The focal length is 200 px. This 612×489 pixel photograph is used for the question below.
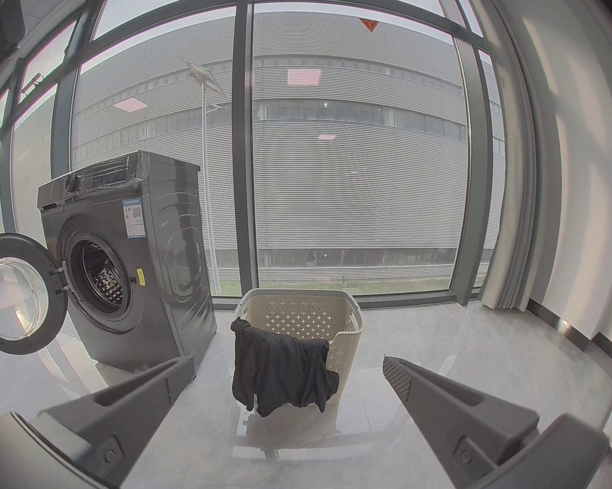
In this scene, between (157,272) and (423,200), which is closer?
(157,272)

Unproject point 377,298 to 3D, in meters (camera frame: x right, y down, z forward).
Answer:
(0.478, 0.354, 1.280)

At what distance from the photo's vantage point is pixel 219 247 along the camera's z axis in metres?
1.113

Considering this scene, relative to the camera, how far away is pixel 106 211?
16.23 inches

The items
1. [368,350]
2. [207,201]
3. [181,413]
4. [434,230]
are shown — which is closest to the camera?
[181,413]

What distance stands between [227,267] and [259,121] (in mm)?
852

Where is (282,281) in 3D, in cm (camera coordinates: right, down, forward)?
(-14.6, 22.9, 121.8)

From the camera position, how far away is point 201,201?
1.041 metres

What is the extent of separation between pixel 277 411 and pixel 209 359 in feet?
1.324

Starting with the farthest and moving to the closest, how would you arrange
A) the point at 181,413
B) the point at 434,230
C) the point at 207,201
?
the point at 434,230 > the point at 207,201 > the point at 181,413

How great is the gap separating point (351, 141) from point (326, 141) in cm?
13.6

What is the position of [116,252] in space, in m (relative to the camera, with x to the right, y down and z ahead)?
(-0.574, 0.014, 0.453)

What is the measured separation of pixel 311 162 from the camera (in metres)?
1.050

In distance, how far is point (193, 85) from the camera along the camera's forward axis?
34.01 inches

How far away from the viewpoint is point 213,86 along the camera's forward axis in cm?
88.5

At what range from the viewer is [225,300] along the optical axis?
3.898 feet

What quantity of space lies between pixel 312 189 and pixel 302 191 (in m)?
0.052

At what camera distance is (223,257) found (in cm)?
113.2

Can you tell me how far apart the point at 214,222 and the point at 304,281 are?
64.1 centimetres

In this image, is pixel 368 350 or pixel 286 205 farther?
pixel 286 205

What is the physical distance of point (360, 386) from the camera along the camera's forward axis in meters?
0.671

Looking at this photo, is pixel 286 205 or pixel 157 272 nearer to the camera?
pixel 157 272

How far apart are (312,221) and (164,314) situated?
33.97 inches
